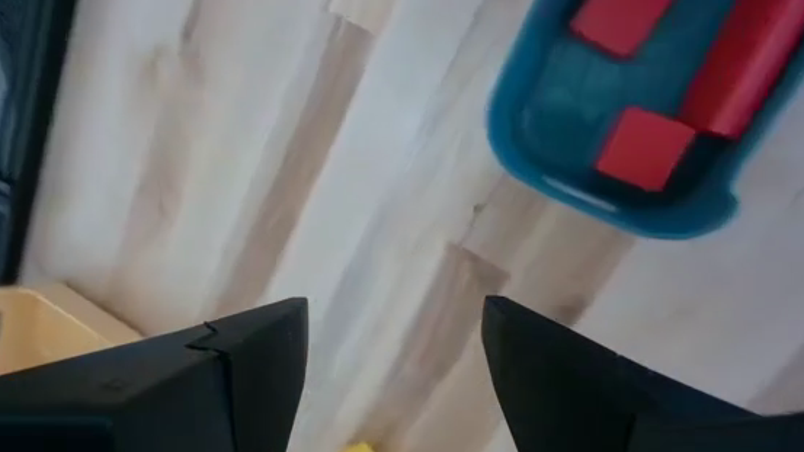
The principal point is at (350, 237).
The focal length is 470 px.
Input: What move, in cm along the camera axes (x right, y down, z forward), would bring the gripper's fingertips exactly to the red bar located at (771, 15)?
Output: 15.6, -10.7, 7.5
